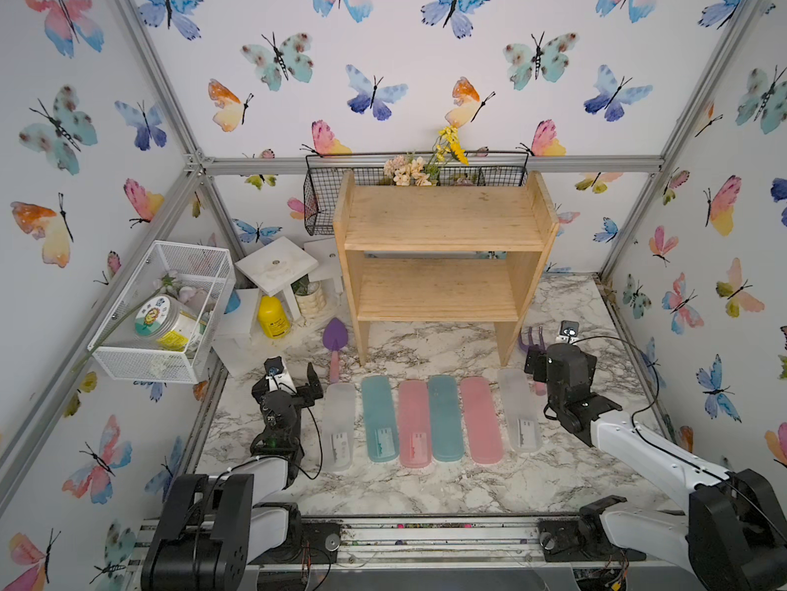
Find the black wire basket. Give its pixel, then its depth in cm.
(319, 189), 98.7 cm
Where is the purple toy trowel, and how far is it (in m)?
(335, 333), 1.094 m
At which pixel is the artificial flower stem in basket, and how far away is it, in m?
(182, 293), 0.766 m
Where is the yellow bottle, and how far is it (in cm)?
(273, 318), 99.4 cm
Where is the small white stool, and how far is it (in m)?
(275, 267), 0.942 m
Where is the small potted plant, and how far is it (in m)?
(309, 295), 1.065 m
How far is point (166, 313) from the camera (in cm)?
63.9
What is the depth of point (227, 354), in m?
1.027
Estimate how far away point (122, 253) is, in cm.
74.1
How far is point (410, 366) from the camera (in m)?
1.024
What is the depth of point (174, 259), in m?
0.786
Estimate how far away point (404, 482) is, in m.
0.833
